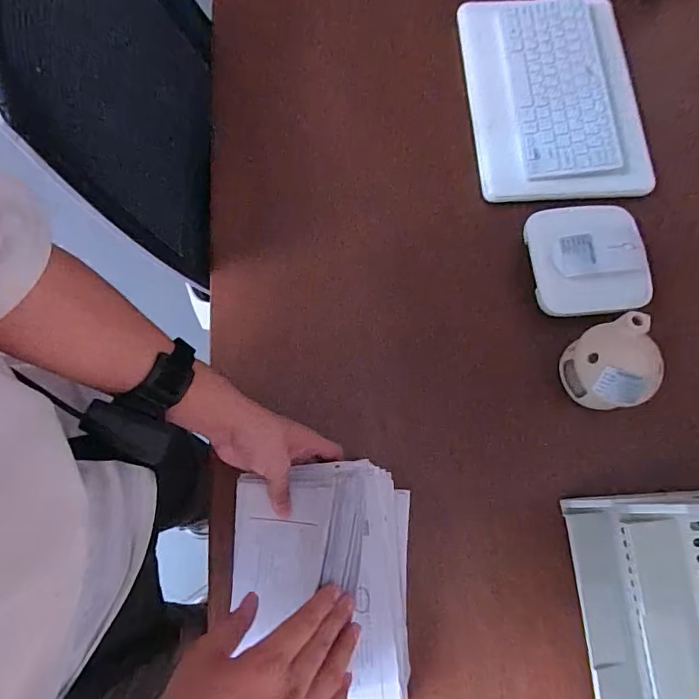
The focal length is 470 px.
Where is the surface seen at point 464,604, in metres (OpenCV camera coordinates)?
(0.131, 0.291, 0.527)

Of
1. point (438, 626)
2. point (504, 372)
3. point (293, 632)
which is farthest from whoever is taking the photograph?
point (504, 372)

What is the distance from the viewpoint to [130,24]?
0.643 meters

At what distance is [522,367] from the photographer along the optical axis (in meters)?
0.596

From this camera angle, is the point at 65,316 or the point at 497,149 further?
the point at 497,149

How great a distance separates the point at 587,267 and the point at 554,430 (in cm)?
19.3

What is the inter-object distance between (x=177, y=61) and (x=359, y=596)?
0.728 meters

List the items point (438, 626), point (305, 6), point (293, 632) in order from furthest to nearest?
point (305, 6) > point (438, 626) > point (293, 632)

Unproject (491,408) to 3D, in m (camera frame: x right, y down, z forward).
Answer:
(0.179, 0.075, 0.591)

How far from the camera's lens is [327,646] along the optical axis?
1.133ft

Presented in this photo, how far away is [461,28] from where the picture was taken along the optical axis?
2.282ft

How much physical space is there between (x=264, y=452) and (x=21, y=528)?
0.679ft

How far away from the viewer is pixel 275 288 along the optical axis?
633 millimetres

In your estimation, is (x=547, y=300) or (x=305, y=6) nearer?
(x=547, y=300)

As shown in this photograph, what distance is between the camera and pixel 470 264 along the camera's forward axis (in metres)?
0.652

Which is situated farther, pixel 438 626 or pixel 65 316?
pixel 438 626

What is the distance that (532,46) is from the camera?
2.143 feet

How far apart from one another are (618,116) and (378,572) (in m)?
0.639

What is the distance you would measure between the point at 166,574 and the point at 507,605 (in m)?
0.616

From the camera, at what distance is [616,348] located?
20.04 inches

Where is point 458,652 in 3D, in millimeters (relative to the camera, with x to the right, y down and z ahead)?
(122, 341, 516)

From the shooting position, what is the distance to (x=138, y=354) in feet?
1.246

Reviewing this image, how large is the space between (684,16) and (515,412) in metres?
0.691
